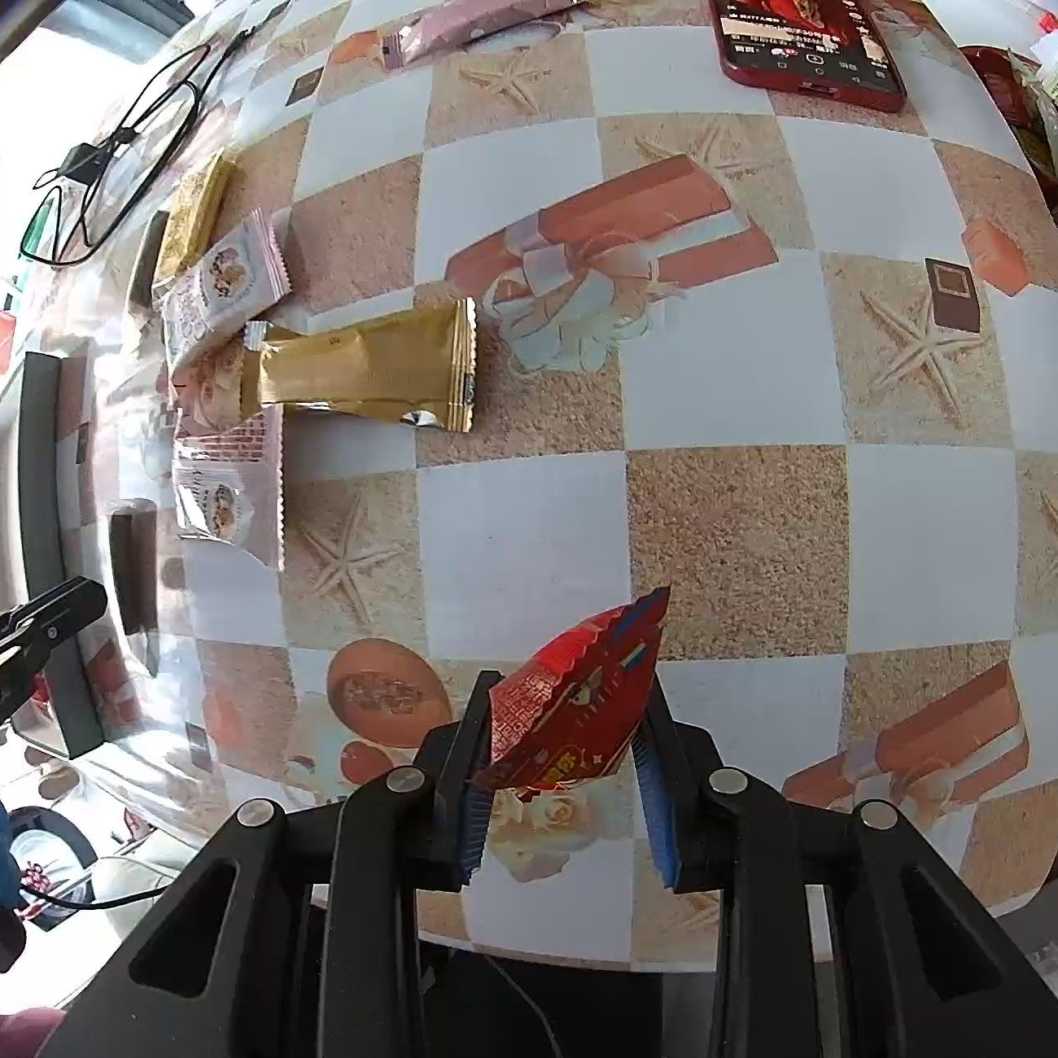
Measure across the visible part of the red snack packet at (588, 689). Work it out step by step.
Real span ≈ 2.7 cm
Endpoints: (511, 674), (646, 701)
Span in the image = √((646 - 511)² + (701 - 674)²) = 138 px
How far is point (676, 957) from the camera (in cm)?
15.2
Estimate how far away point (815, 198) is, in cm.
11.7
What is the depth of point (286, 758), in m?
0.181
